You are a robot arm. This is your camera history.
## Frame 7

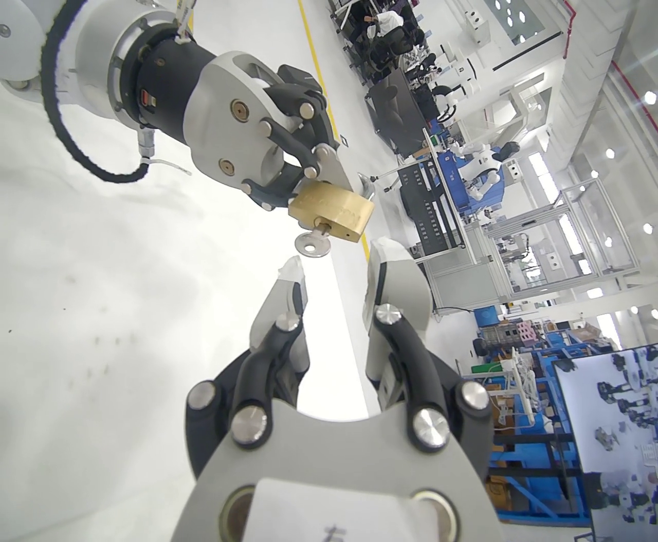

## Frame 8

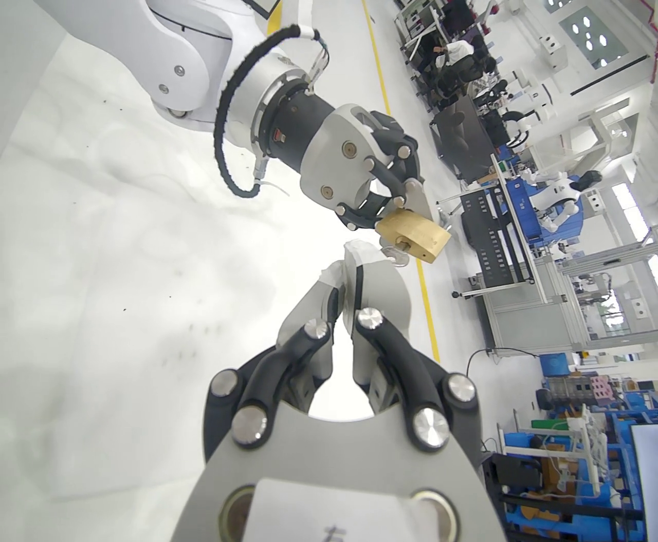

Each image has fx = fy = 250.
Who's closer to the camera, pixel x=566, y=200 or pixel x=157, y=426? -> pixel x=157, y=426
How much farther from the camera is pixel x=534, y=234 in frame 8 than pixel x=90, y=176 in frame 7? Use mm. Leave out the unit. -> 1839
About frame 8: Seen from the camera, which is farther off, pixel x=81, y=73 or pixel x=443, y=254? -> pixel x=443, y=254
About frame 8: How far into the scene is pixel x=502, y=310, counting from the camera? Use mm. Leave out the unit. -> 2627
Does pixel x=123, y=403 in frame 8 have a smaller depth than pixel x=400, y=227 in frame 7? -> Yes.
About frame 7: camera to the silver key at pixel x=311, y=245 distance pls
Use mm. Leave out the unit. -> 157
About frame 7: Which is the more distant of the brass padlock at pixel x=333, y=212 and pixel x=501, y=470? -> pixel x=501, y=470
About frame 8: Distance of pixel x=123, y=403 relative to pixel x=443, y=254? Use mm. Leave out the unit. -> 2820
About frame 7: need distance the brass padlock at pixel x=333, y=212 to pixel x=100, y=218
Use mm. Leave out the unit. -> 267
